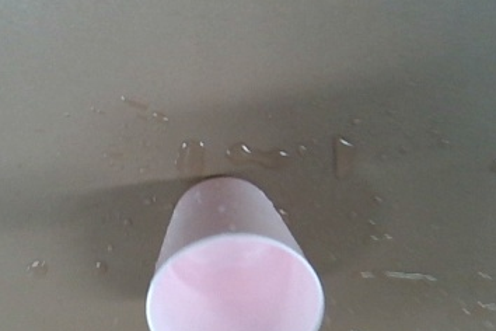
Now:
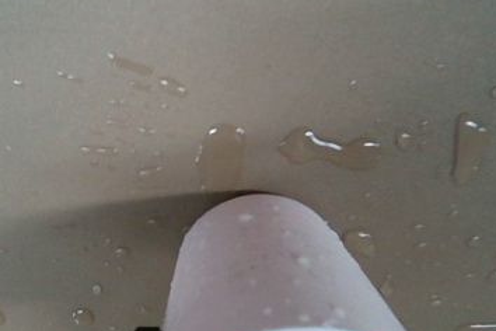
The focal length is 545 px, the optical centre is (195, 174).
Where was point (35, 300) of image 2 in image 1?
[69, 256]
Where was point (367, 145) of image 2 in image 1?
[281, 153]
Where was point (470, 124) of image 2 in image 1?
[342, 141]
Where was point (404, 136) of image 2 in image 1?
[302, 148]
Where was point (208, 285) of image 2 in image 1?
[180, 230]
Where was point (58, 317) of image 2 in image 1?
[83, 268]
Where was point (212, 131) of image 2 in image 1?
[184, 144]
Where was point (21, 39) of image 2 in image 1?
[70, 89]
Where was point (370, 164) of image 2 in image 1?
[283, 165]
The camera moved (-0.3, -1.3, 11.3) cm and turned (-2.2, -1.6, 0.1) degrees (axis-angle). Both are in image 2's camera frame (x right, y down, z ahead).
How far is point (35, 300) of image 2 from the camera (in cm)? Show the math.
Same point in image 1: (69, 256)
Lens distortion: small
Without the rotation = (69, 256) rotated by (2.2, 1.6, -0.1) degrees = (86, 234)
Shift in y = 234 − 300 = -66 px
Pixels from centre = 234 − 174 = 60 px
Depth = (focal length × move down − pixels from centre × move ahead) / shift = (545 × (-1.3) − 60 × 11.3) / (-66) = (-708.5 − 678) / (-66) = -1386.5 / (-66) = 21.0 cm
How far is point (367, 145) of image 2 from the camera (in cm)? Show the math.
Same point in image 1: (281, 153)
Lens distortion: small
Without the rotation = (281, 153) rotated by (2.2, 1.6, -0.1) degrees = (297, 132)
Shift in x = 297 − 367 = -70 px
Pixels from centre = 297 − 195 = 102 px
Depth = (focal length × move right − pixels from centre × move ahead) / shift = (545 × (-0.3) − 102 × 11.3) / (-70) = (-163.5 − 1152.6) / (-70) = -1316.1 / (-70) = 18.8 cm
